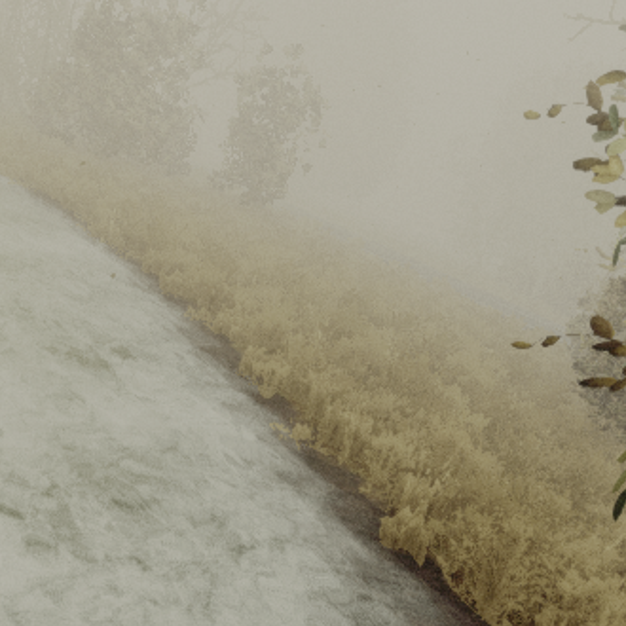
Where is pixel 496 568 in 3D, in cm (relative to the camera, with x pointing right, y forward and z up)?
(121, 445, -175)

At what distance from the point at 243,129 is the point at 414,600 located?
18868mm

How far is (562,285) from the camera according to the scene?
3321 centimetres

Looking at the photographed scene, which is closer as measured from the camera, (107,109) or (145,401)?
(145,401)

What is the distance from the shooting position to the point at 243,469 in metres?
5.10

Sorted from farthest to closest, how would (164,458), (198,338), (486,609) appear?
(198,338) → (164,458) → (486,609)

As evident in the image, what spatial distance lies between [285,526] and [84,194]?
900 centimetres

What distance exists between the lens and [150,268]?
934 cm

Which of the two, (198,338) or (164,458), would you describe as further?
(198,338)

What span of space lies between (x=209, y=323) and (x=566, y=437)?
4770 mm

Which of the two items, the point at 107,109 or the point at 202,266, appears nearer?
the point at 202,266

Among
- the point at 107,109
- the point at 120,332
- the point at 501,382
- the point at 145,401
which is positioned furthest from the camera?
the point at 107,109

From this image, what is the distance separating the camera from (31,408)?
187 inches

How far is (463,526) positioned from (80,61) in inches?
622

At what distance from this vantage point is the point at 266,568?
4.05 m

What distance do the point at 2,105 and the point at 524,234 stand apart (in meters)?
33.4

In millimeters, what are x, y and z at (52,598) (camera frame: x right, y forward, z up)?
(-1416, 3086, -1544)

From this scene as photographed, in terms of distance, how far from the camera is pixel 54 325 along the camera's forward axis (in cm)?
633

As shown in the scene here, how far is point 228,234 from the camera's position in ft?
45.0

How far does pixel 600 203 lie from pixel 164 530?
335 centimetres

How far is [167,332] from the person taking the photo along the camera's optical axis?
7.35m

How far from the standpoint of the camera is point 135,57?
52.7 ft
